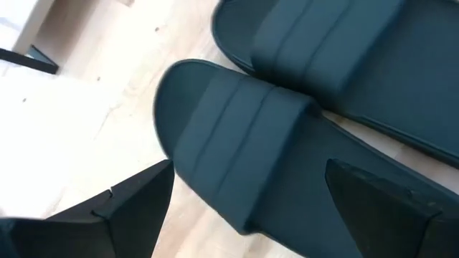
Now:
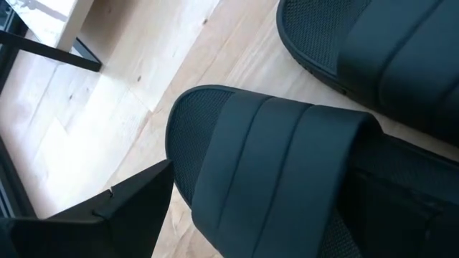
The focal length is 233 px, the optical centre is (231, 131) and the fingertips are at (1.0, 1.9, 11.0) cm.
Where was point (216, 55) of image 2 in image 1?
[166, 57]
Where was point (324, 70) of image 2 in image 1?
[244, 63]
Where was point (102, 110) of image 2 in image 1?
[61, 108]
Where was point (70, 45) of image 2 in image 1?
[26, 50]
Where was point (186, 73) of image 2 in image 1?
[142, 72]
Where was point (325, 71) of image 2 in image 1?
[245, 64]
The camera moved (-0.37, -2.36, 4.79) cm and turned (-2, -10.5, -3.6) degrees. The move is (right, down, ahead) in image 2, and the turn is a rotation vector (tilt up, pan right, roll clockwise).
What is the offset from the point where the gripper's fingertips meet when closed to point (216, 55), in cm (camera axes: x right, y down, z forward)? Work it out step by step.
Same point in image 1: (166, 57)
Lens distortion: small
Without the rotation = (166, 57) rotated by (2, 10.5, 3.6) degrees = (215, 48)
Parallax in y = 48 − 55 = -7 px, too small to triangulate
Depth by eye ≈ 18.9 cm
Right of the camera = (x − centre x) × depth / focal length = (216 − 231) × 18.9 / 233 = -1.2 cm
Down from the camera = (y − centre y) × depth / focal length = (55 − 131) × 18.9 / 233 = -6.2 cm
From the fingertips = (right, down, depth) − fingertips = (-1.2, -6.2, 18.9) − (1.0, 1.9, 11.0) = (-2.2, -8.1, 7.9) cm
Between the fingers? no
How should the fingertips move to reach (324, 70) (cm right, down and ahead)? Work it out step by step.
Same point in image 1: (244, 63)
Lens distortion: small
Without the rotation = (244, 63) rotated by (2, 10.5, 3.6) degrees = (293, 54)
Parallax in x = 293 − 324 = -31 px
Pixels from centre = 293 − 231 = 62 px
Depth = (focal length × move right − pixels from centre × move ahead) / parallax = (233 × (-0.37) − 62 × 4.79) / (-31) = (-86.21 − 296.98) / (-31) = -383.19 / (-31) = 12.4 cm
Right of the camera = (x − centre x) × depth / focal length = (324 − 231) × 12.4 / 233 = 4.9 cm
Down from the camera = (y − centre y) × depth / focal length = (70 − 131) × 12.4 / 233 = -3.2 cm
From the fingertips = (right, down, depth) − fingertips = (4.9, -3.2, 12.4) − (1.0, 1.9, 11.0) = (3.9, -5.1, 1.4) cm
Between the fingers? no
